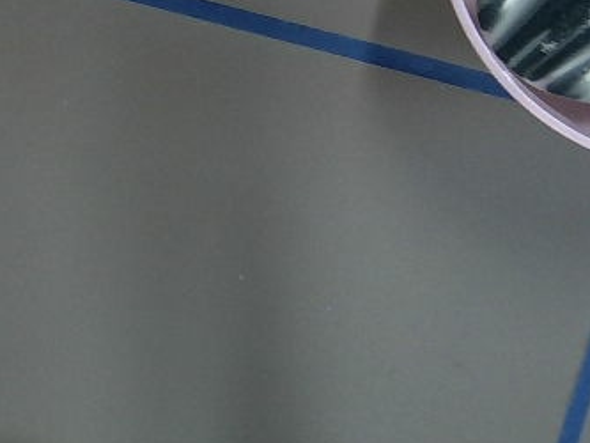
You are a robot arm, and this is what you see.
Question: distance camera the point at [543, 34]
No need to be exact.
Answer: The depth is 13 inches.

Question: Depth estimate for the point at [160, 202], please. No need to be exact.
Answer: I'd estimate 16 inches.

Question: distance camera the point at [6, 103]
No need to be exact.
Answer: Approximately 16 inches.

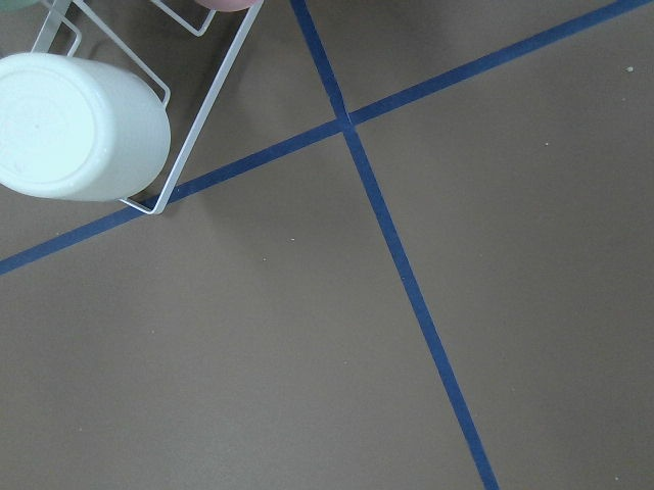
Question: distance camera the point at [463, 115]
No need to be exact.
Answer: The depth is 13 inches.

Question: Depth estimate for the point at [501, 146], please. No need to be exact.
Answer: I'd estimate 13 inches.

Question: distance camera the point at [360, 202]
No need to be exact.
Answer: Approximately 14 inches.

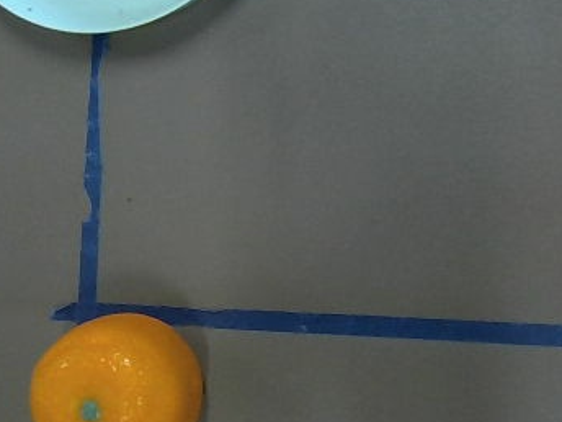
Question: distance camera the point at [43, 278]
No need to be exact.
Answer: The depth is 16 inches.

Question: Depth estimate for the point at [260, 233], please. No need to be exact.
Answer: I'd estimate 15 inches.

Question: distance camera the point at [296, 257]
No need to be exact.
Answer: Approximately 14 inches.

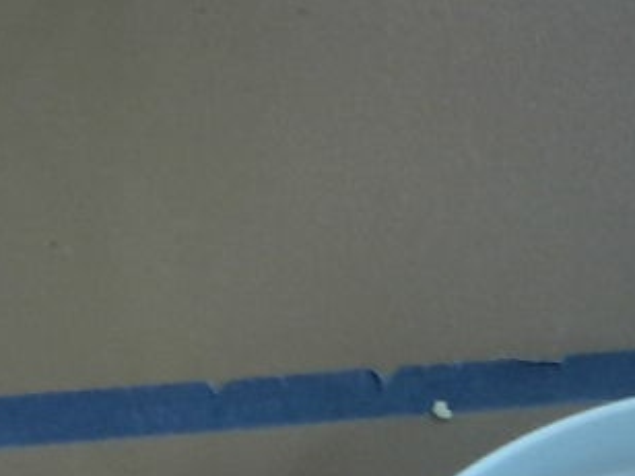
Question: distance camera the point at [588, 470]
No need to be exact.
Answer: The depth is 7 inches.

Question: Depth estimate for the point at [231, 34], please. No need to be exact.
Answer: I'd estimate 8 inches.

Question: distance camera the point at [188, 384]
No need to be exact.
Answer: Approximately 7 inches.

